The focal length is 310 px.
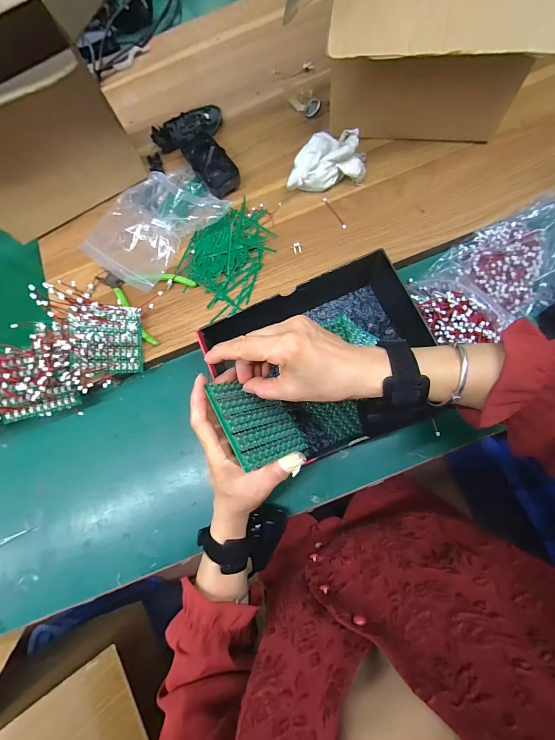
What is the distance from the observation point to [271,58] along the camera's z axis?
0.53 meters

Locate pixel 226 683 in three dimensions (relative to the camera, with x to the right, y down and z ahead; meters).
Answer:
(-0.047, 0.290, 0.291)

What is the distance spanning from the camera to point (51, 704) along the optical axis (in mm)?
423

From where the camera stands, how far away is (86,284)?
0.47m

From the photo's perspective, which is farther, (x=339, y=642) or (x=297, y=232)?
(x=297, y=232)

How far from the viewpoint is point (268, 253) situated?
446mm

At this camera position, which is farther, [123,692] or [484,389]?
[123,692]

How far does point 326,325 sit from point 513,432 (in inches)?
7.97

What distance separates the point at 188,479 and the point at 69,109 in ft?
1.59

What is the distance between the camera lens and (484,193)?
43.3cm

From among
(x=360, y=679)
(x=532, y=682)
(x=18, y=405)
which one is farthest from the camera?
(x=18, y=405)

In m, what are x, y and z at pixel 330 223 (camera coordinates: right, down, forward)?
(0.075, -0.208, 0.448)

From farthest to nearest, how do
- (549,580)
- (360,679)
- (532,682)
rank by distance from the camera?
1. (360,679)
2. (549,580)
3. (532,682)

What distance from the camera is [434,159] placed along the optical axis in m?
0.45

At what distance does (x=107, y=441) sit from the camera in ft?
1.45

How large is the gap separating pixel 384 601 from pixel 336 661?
0.180 ft

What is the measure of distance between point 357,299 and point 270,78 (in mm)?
407

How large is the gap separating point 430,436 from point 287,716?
0.30 m

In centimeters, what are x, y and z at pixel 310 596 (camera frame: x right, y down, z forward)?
(3.0, 20.7, 28.8)

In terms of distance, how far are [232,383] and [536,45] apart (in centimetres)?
42.4

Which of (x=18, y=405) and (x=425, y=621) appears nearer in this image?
(x=425, y=621)

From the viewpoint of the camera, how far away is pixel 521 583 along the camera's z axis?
0.21 meters

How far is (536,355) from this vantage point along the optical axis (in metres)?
0.25
